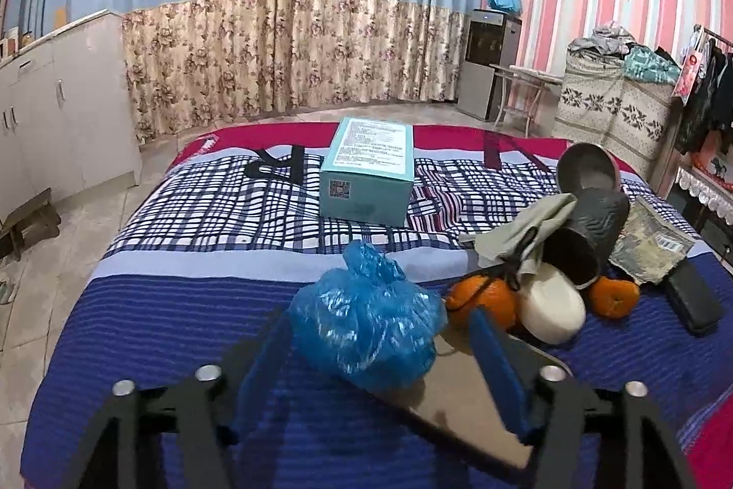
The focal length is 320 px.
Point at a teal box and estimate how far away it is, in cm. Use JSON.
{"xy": [366, 173], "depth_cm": 22.7}
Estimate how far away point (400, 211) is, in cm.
24.4
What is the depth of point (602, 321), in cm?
18.3
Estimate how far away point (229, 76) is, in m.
1.746
